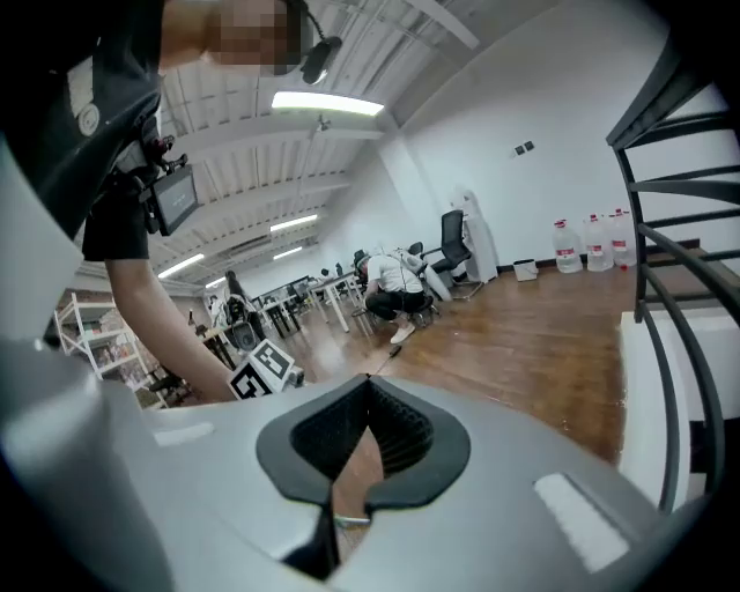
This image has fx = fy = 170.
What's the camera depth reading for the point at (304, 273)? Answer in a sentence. It's 4.72 meters away.
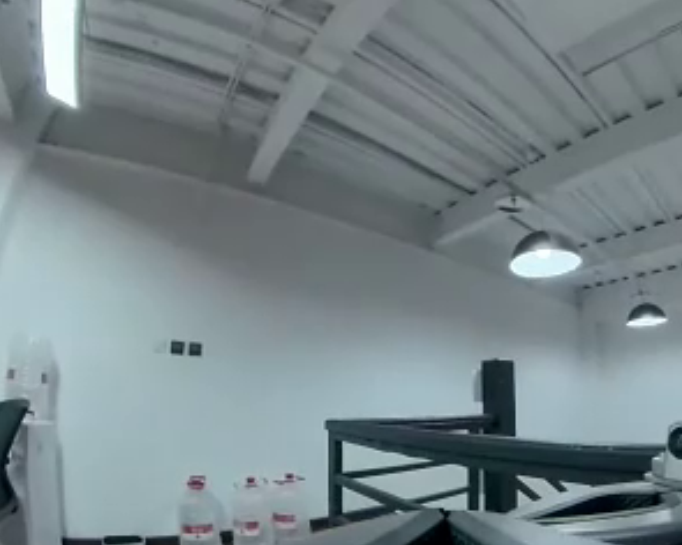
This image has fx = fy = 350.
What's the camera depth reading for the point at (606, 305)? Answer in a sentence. It's 4.34 meters away.
